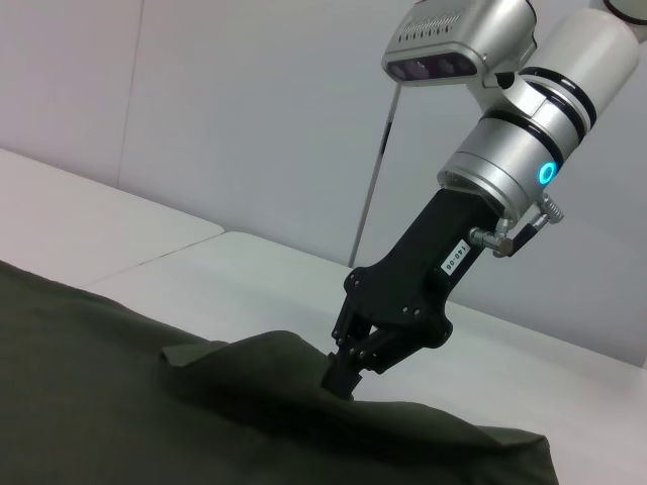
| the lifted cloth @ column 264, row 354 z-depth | 0.44 metres |
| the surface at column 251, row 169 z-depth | 0.85 metres |
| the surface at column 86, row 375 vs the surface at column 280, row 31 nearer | The surface at column 86, row 375 |
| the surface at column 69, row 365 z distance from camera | 0.44 metres |
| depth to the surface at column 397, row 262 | 0.40 metres |
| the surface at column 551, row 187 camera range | 0.75 metres |
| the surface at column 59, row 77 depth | 0.91 metres |
